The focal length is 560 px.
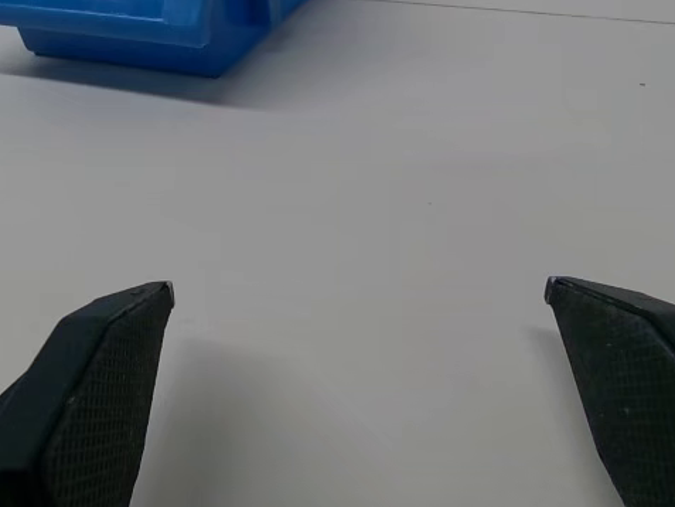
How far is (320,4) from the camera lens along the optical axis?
28.1 centimetres

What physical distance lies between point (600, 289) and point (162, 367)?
0.278 ft

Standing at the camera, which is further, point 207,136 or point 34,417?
point 207,136

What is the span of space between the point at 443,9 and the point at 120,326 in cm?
24.7

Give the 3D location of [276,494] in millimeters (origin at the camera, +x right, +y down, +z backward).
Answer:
(-11, 43, -99)

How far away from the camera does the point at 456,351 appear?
12.1cm

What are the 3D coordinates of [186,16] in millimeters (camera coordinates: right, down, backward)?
(-51, -80, -186)

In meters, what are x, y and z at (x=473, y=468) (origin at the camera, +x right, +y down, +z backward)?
(0.024, 0.039, -0.102)

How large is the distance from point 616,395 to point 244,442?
6.4cm

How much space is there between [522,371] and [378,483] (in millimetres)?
38

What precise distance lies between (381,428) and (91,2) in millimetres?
180

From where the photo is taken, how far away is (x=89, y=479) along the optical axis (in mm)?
65

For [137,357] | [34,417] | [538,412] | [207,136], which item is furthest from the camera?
[207,136]

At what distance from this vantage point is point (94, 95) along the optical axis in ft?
0.72

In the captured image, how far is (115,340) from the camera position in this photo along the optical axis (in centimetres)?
7.4

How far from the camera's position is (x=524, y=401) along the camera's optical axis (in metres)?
0.11

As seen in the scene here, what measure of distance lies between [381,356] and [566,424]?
3.8 centimetres

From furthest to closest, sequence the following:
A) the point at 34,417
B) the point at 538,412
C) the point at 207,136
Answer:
the point at 207,136 > the point at 538,412 > the point at 34,417

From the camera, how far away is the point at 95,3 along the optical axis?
19.5 cm

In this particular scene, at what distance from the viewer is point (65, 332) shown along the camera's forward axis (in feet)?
0.24

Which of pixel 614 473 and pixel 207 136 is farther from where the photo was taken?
pixel 207 136

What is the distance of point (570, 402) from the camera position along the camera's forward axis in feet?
0.36
